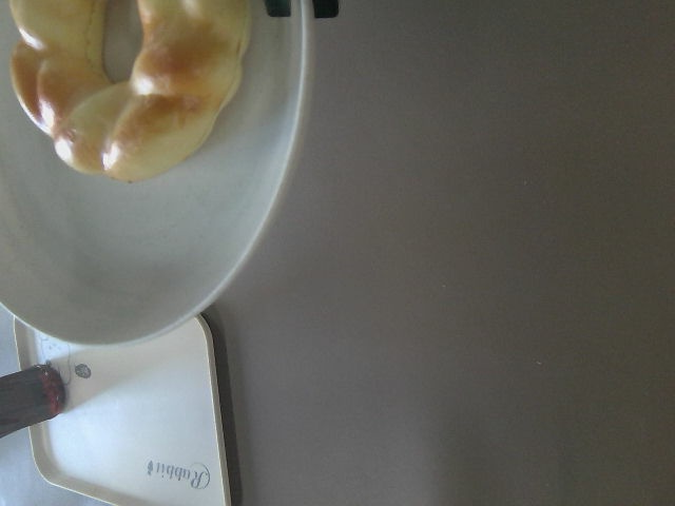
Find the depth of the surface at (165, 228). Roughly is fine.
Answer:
200 millimetres, roughly.
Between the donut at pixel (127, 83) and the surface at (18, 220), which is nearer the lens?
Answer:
The donut at pixel (127, 83) is closest.
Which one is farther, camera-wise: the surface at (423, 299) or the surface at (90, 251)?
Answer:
Probably the surface at (423, 299).
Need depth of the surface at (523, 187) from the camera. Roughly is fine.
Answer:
Looks like 305 millimetres.
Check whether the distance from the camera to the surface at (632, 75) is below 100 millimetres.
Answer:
No
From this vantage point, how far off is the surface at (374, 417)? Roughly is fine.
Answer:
The surface at (374, 417) sits about 374 millimetres away.
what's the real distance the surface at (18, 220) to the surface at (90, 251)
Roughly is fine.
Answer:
Close to 40 millimetres.
